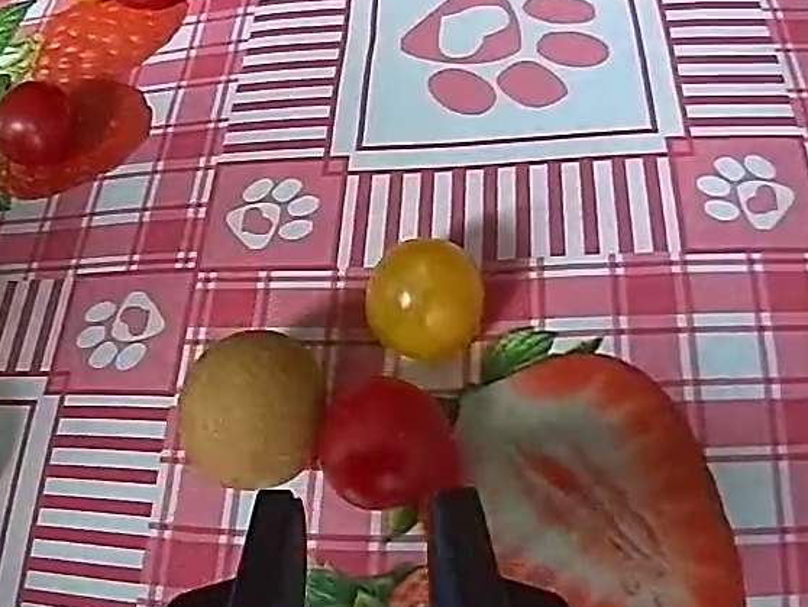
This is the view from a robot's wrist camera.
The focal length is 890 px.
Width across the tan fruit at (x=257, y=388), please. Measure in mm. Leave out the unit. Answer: 24
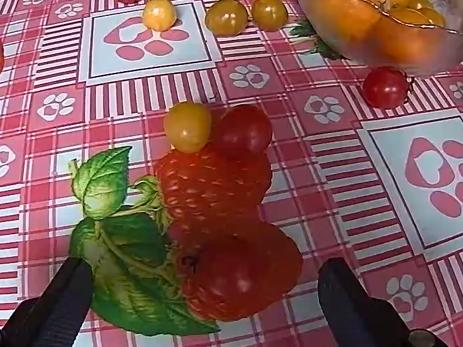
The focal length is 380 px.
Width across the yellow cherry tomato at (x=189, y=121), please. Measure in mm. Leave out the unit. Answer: 19
